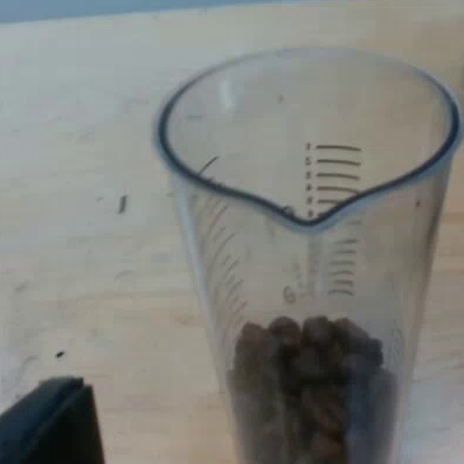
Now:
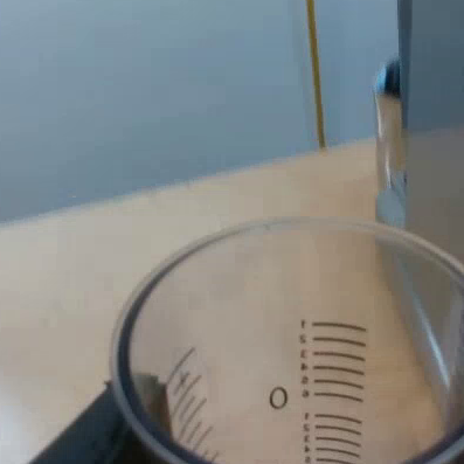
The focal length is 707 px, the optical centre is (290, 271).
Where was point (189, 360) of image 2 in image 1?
moved
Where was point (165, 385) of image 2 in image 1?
moved
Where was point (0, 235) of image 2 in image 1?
out of view
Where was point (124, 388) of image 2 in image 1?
on the gripper
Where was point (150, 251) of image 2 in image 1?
[134, 65]
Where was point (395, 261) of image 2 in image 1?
moved
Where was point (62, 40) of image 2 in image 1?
out of view
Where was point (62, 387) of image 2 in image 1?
out of view
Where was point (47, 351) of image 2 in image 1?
out of view
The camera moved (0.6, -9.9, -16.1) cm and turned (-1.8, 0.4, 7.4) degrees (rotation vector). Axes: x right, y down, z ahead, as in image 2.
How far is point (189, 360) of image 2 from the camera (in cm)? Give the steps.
In image 1: it moved, so can't triangulate
Depth ~ 11.6 cm
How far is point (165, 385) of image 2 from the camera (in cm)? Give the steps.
In image 1: it moved, so can't triangulate
Depth ~ 11.0 cm
